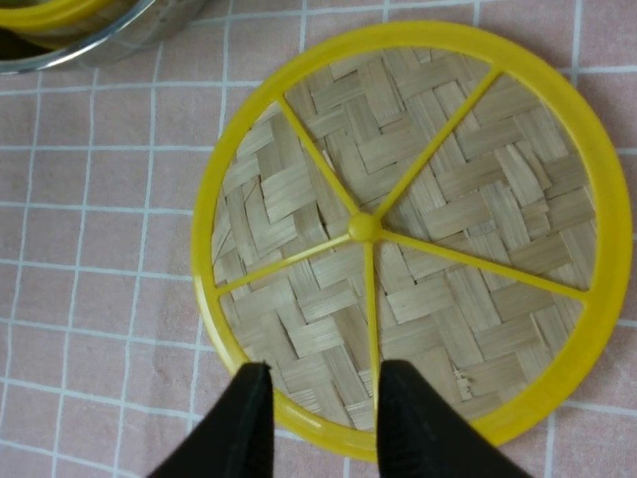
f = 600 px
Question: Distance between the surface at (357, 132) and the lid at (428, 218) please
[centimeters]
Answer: 6.0 centimeters.

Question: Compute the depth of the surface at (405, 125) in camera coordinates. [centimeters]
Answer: 30.1 centimeters.

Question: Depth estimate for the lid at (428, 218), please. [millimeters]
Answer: 288 millimeters.

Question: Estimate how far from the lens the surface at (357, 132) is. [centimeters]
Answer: 31.0 centimeters.

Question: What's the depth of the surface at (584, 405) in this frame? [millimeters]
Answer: 286 millimeters.

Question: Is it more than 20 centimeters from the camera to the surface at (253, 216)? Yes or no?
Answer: Yes.

